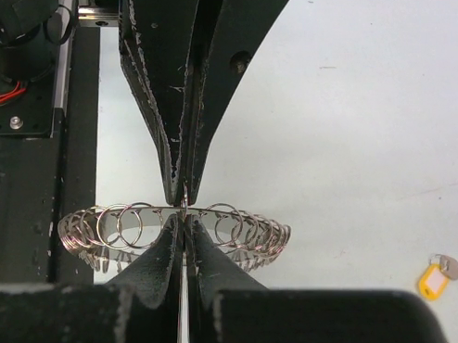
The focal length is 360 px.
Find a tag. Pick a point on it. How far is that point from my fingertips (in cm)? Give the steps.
Where the fingertips would meet: at (184, 222), depth ≈ 14.9 cm
Tag: at (434, 281), depth ≈ 36.8 cm
Forward = object depth − fingertip depth = 36.8 − 14.9 = 21.9 cm
Right of the fingertips ≈ 25.4 cm
Down from the fingertips ≈ 8.6 cm
Distance = √(forward² + right² + down²) = √(21.9² + 25.4² + 8.6²) = 34.6 cm
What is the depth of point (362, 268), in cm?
37.4
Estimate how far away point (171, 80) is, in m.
0.128
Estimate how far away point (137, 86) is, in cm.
17.6
